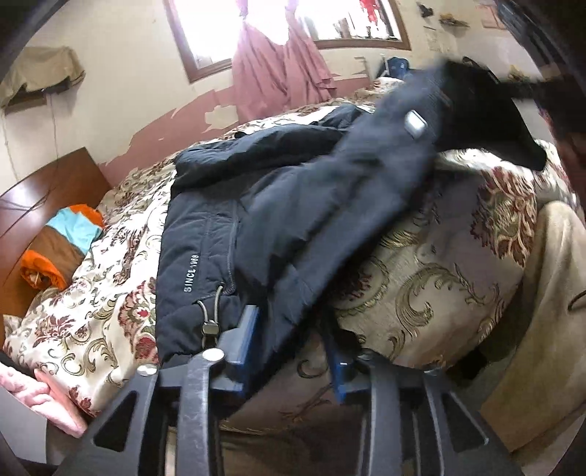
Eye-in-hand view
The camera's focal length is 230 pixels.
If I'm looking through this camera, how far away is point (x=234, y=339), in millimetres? Looks like 85 millimetres.
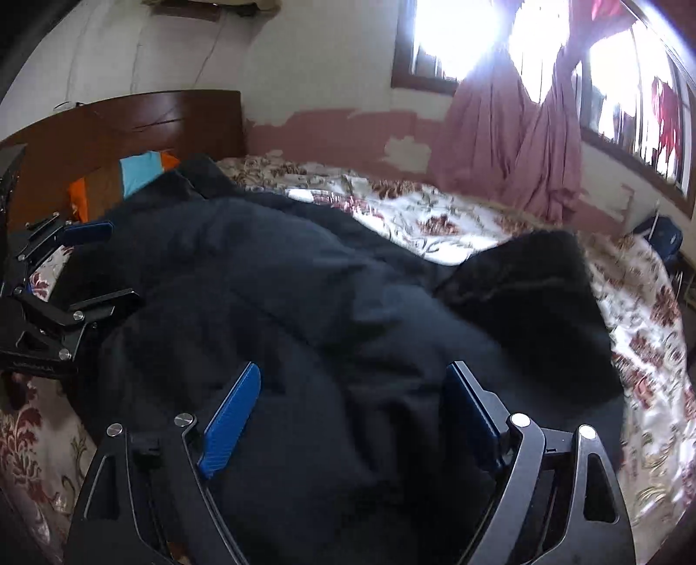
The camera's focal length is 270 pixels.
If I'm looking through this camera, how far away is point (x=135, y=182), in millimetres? Looks like 668 millimetres.
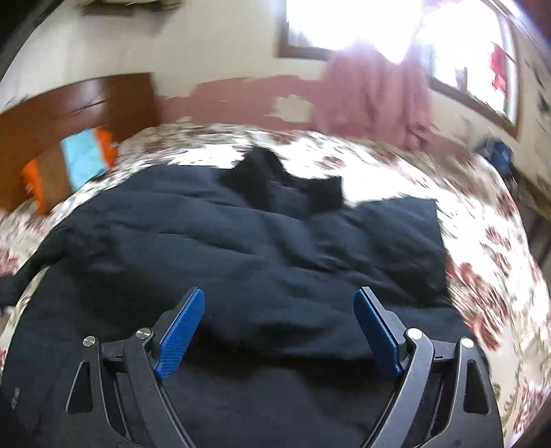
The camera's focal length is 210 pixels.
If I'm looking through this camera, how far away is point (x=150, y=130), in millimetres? Looks like 1023 millimetres.
